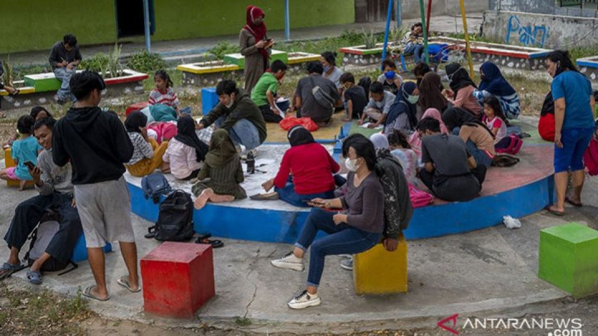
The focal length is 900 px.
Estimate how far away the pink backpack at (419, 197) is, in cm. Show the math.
Edges: (409, 196), (433, 196)
Physical size ≈ 22.0 cm
Size in pixels = 433 - 409 = 24 px
Distance = focal length · physical size / size in pixels = 900 · 22.0 / 24 = 825.0 cm
